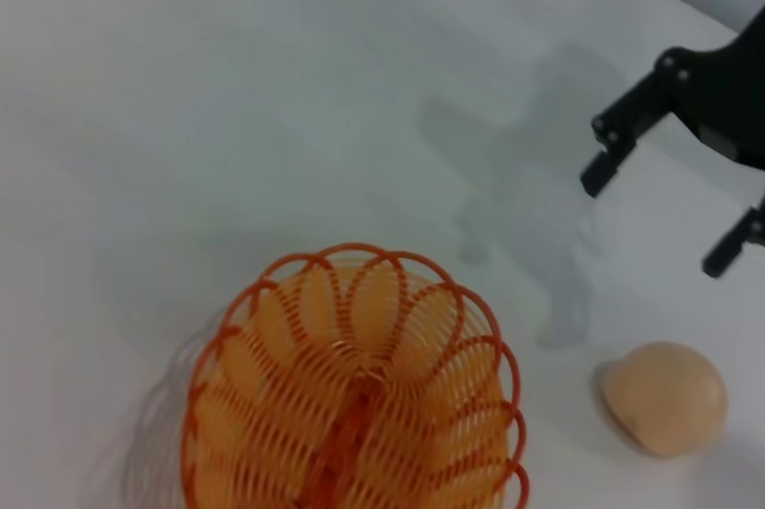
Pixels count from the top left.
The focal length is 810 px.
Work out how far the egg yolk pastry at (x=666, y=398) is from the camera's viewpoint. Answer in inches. 15.5 in
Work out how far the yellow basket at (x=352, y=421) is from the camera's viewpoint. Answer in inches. 13.7 in
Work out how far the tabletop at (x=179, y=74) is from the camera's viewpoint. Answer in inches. 19.1 in
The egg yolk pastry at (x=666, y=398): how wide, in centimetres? 5.8 cm
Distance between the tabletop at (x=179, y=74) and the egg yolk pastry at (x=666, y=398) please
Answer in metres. 0.319 m
